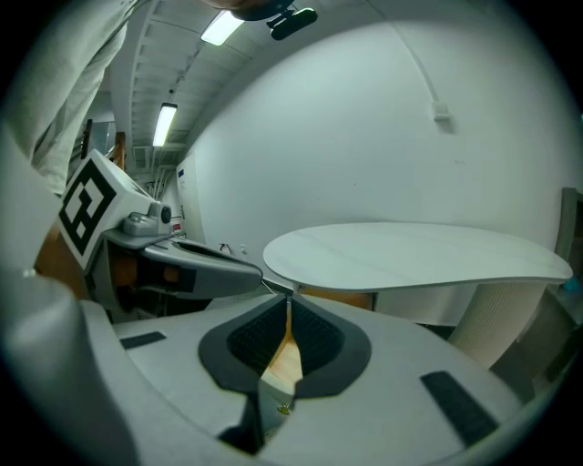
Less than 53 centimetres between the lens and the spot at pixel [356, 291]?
yes
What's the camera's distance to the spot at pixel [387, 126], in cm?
52.6 centimetres
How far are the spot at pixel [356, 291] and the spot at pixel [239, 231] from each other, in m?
1.509 metres
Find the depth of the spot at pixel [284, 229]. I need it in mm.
1114 millimetres
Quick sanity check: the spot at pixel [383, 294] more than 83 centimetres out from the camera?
no
